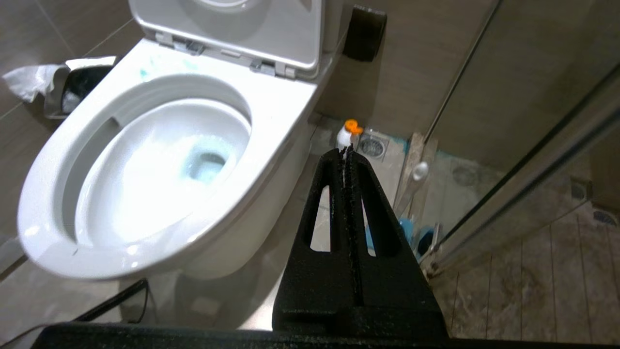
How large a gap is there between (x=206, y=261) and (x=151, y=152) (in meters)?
0.255

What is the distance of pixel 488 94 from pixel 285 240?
65.0 cm

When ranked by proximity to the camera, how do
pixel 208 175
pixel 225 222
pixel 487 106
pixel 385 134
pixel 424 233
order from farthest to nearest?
pixel 385 134 > pixel 487 106 > pixel 208 175 > pixel 424 233 > pixel 225 222

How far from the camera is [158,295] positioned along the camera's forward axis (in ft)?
2.460

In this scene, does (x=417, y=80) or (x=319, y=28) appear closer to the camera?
(x=319, y=28)

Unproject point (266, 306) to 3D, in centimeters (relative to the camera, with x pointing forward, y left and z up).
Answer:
(73.8, 10.1, -31.2)

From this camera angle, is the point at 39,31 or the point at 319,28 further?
the point at 39,31

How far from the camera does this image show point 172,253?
0.421 m

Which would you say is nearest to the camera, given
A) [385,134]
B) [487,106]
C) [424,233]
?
[424,233]

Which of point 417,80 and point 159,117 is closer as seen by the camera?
point 159,117

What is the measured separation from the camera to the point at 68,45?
2.649ft

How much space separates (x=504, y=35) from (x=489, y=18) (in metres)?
0.052

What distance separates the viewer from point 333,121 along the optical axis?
1.077 metres

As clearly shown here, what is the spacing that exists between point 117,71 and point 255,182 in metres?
0.379

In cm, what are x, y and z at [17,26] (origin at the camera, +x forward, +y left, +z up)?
(69.7, 64.8, 32.7)

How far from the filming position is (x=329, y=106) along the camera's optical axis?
104.9 centimetres

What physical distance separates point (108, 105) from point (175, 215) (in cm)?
23.4

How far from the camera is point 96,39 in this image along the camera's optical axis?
0.870 m

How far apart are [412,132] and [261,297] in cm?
67.4

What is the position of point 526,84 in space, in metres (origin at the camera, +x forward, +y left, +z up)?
(0.750, -0.527, 0.218)

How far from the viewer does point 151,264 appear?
16.13 inches

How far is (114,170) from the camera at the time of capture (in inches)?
23.36

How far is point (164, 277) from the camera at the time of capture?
0.778 meters
